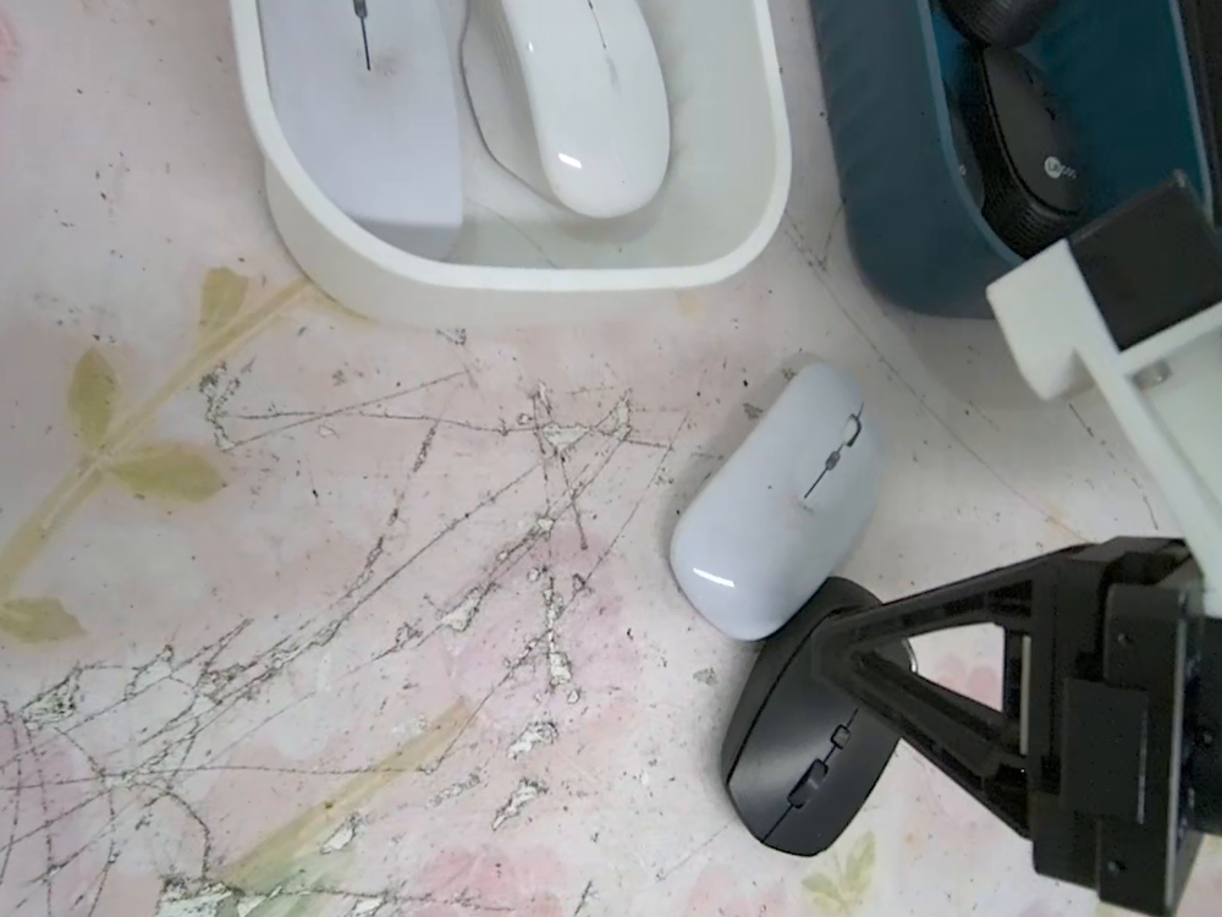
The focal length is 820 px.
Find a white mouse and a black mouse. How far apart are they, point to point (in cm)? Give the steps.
White mouse: pixel (769, 531), depth: about 29.3 cm
Black mouse: pixel (809, 750), depth: about 28.6 cm
Gap across the image: about 7.2 cm
Depth gap = 29.3 - 28.6 = 0.7 cm
Distance = sqrt(gap across the image^2 + depth gap^2) = sqrt(7.2^2 + 0.7^2) = 7.2 cm
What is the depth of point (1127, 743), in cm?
17.3
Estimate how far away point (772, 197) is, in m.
0.26
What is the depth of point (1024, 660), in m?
0.20
